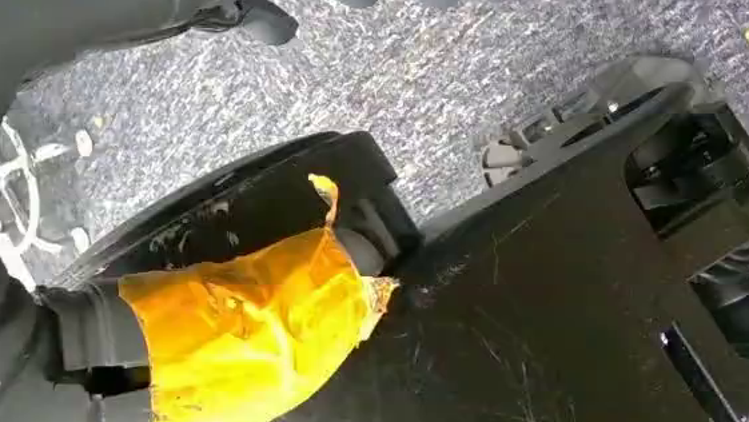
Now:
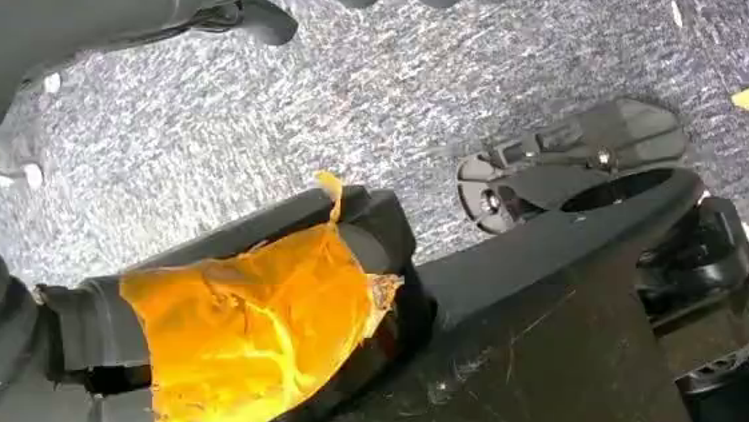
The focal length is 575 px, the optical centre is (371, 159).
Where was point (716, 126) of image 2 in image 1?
[735, 66]
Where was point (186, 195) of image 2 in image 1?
hidden
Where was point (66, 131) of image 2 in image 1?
[105, 190]
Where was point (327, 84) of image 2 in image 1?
[341, 99]
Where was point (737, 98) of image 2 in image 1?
out of view
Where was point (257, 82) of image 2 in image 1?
[274, 109]
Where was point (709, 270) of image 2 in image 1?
[712, 171]
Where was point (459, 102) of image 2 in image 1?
[472, 91]
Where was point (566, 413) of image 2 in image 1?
[565, 312]
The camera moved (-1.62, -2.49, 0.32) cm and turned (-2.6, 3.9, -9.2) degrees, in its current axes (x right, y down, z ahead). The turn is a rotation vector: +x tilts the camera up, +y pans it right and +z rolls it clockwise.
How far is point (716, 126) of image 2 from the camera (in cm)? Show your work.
Match in image 1: (735, 66)
Lens distortion: small
Corrected for the turn = (735, 66) rotated by (2.6, -3.9, 9.2) degrees = (696, 98)
Shift in y = 98 - 126 = -28 px
Pixels from centre = 98 - 159 = -61 px
Depth = (focal length × move down - pixels from centre × move ahead) / shift = (575 × (-2.49) - (-61) × 0.32) / (-28) = (-1431.75 - (-19.52)) / (-28) = -1412.23 / (-28) = 50.4 cm
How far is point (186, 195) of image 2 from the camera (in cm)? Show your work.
Match in image 1: hidden, so can't triangulate
Estimated depth ≈ 86.3 cm
